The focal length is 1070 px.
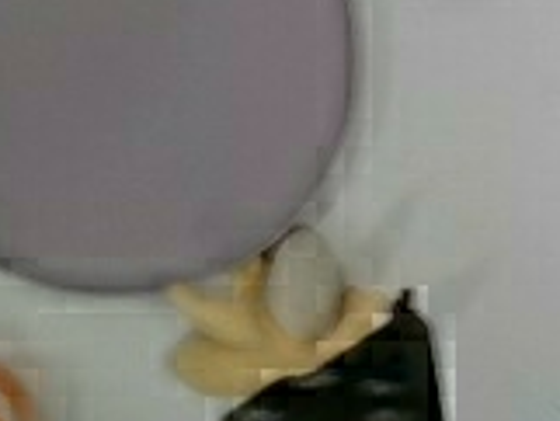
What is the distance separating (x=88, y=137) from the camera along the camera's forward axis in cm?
54.9

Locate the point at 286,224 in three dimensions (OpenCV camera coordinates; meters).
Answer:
(0.004, 0.007, 0.546)

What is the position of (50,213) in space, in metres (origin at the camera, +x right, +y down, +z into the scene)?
(-0.114, 0.001, 0.549)

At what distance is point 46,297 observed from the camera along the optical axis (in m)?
0.572

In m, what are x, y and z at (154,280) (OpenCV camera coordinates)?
(-0.062, 0.035, 0.546)

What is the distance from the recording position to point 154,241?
54.5 cm

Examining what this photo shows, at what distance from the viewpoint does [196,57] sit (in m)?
0.543

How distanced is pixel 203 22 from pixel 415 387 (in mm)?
429

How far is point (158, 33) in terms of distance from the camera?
543 mm

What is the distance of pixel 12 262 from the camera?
55.0 centimetres

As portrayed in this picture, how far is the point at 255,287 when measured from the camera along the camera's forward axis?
55.7cm

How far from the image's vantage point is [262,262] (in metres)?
0.558

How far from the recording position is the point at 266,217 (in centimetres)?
54.1

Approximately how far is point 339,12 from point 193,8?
73 millimetres
